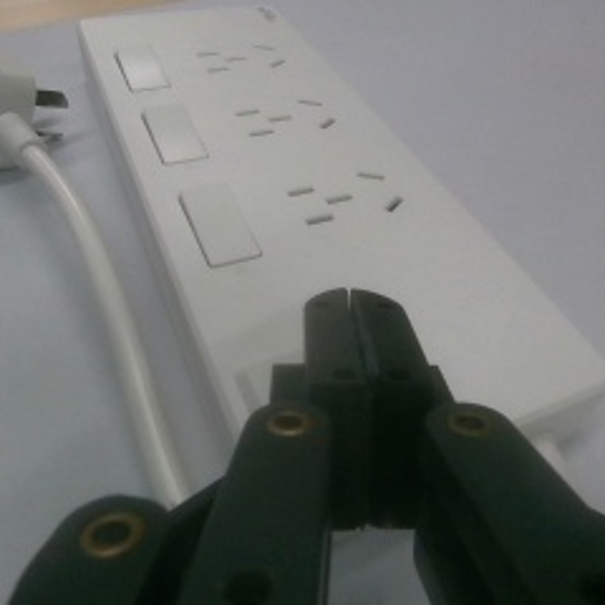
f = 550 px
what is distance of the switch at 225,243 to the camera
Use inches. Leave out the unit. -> 6
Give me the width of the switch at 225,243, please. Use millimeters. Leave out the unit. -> 14
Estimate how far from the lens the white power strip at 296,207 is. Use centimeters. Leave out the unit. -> 15
